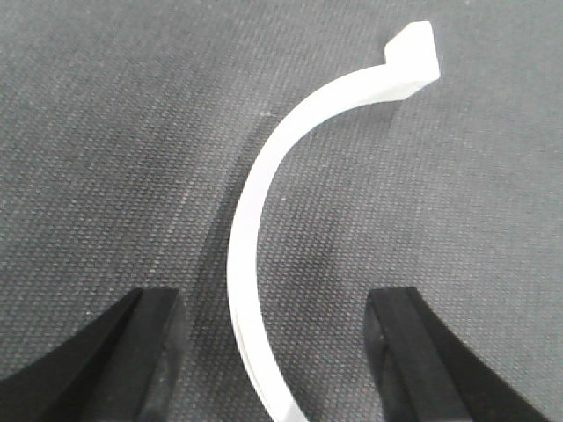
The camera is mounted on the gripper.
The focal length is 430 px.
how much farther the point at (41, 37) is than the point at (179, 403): 0.9 inches
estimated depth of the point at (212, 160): 6.5 inches
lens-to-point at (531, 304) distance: 7.1 inches
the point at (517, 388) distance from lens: 6.6 inches
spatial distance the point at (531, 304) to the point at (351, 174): 3.6 inches
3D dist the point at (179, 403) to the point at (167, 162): 3.2 inches
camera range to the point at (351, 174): 7.0 inches
